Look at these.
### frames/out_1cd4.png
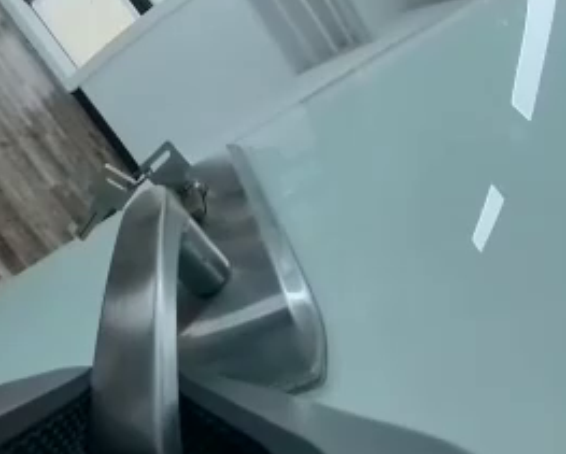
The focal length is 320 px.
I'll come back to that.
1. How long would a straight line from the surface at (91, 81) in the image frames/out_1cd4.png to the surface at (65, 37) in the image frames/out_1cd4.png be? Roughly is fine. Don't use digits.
Forty-six centimetres.
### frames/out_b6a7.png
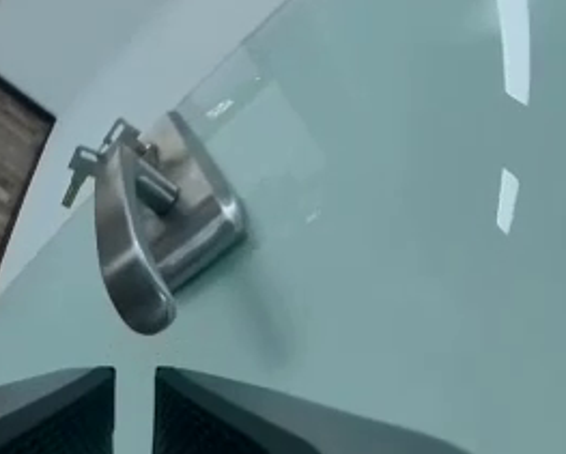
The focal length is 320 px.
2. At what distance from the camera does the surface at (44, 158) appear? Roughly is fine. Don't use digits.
One hundred thirty-eight centimetres.
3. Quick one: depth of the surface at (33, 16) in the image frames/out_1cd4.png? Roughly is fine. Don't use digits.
One hundred sixty-seven centimetres.
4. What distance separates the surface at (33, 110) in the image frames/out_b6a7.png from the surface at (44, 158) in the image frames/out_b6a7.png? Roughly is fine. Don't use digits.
Seventy-seven centimetres.
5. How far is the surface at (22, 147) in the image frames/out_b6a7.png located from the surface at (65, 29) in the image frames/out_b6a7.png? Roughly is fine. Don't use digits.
Eighty-nine centimetres.
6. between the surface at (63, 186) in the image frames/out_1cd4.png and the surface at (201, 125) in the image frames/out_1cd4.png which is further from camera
The surface at (201, 125) in the image frames/out_1cd4.png.
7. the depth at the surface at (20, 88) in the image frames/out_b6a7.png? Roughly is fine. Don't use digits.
One hundred sixty-three centimetres.
